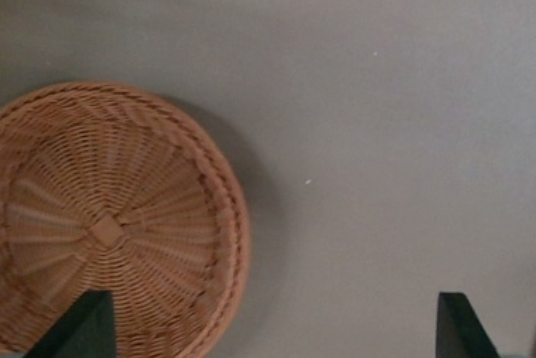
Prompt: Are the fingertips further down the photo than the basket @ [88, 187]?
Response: yes

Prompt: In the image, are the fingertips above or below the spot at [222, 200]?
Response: below

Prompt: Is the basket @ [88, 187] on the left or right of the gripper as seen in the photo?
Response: left

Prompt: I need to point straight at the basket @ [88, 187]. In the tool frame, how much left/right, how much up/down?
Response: left by 21.4 cm, down by 7.1 cm

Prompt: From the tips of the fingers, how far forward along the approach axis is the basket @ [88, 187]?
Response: 36.9 cm

